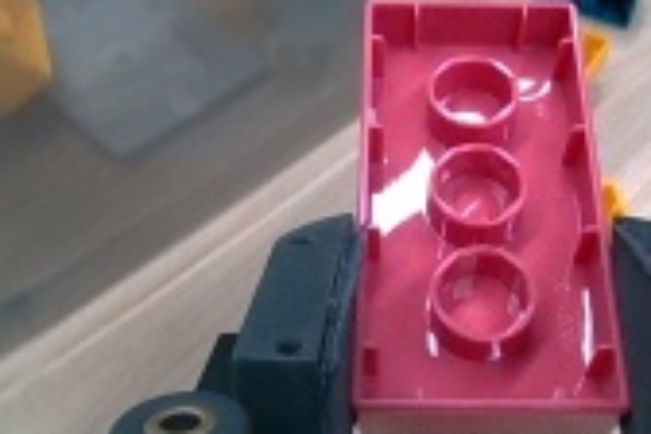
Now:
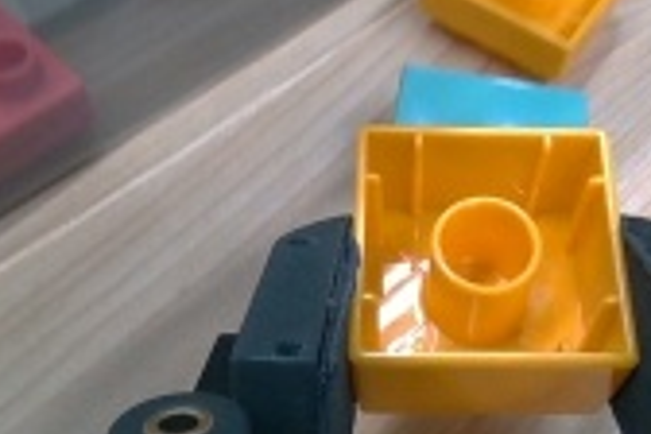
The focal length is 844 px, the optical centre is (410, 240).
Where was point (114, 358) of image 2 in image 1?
hidden
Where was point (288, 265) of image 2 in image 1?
on the gripper
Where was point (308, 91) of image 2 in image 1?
hidden
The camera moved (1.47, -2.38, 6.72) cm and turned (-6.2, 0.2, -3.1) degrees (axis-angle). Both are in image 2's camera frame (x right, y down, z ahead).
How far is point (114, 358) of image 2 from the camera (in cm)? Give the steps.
In image 1: hidden, so can't triangulate
Estimated depth ≈ 12.7 cm
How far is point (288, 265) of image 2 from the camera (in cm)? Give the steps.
In image 1: it moves with the camera, so can't triangulate
Estimated depth ≈ 8.9 cm
